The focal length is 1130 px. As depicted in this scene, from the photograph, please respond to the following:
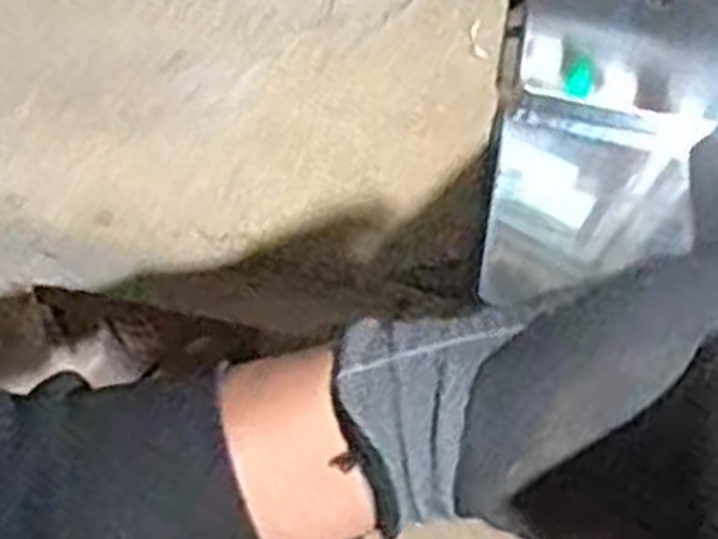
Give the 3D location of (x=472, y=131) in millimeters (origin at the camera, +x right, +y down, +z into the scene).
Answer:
(67, -83, 684)

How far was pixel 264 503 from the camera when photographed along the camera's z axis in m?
0.372

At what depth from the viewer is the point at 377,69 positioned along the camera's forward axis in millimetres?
697

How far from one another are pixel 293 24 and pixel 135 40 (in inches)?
3.94

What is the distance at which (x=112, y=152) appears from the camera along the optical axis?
0.658 meters

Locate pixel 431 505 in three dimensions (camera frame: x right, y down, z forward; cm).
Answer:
(2.2, 7.4, 37.0)

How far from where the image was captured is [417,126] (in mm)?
681

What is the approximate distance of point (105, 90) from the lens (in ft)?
2.211

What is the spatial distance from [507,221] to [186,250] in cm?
18.6

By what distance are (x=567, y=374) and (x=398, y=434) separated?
56 millimetres

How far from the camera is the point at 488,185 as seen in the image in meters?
0.675

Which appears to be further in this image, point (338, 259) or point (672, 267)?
point (338, 259)

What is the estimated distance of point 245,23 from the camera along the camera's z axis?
2.295 feet

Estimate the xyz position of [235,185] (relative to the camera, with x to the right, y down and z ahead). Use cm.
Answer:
(-7.3, -5.0, 65.8)

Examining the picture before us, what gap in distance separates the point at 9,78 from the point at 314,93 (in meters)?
0.188

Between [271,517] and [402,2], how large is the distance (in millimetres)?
427

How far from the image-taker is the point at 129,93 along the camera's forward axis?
2.207 feet

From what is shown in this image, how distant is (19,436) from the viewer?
38.6 cm

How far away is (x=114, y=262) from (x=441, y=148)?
0.206m

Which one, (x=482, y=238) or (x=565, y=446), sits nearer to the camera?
(x=565, y=446)
